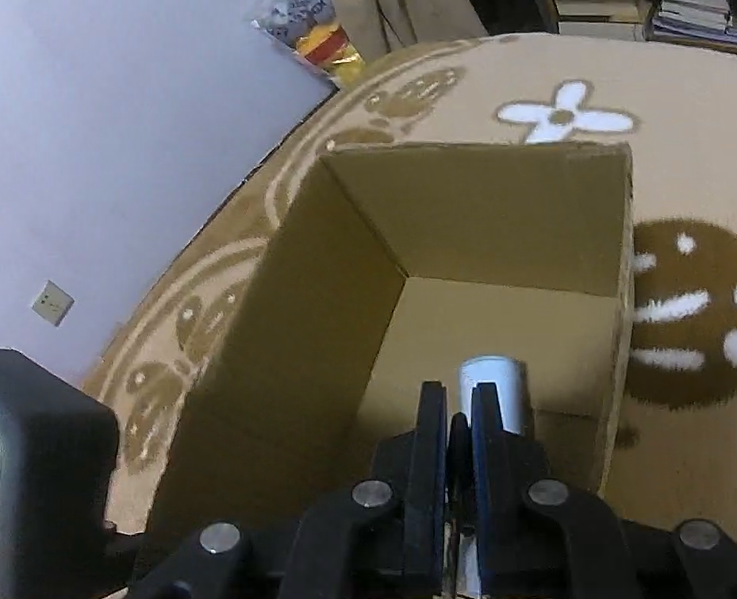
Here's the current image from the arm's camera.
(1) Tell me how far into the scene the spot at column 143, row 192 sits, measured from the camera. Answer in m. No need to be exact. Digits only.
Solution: 1.11
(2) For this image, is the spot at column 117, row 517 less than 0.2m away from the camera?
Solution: No.
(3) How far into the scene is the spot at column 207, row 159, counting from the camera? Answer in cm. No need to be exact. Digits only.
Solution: 118
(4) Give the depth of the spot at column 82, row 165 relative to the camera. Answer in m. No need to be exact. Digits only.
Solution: 0.99
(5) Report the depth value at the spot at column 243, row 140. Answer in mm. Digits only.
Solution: 1217
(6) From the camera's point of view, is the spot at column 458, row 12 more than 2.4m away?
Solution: No.
